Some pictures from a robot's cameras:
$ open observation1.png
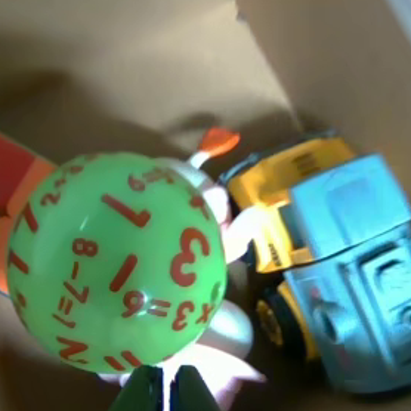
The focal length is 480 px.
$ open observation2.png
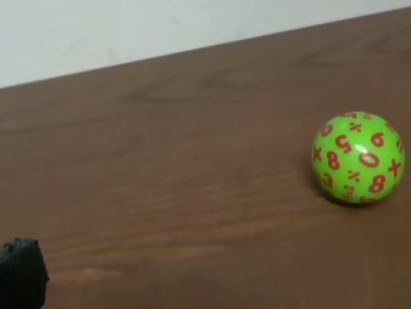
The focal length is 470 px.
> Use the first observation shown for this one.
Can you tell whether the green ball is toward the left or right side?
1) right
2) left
2
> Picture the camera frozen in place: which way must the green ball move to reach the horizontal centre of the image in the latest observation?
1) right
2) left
2
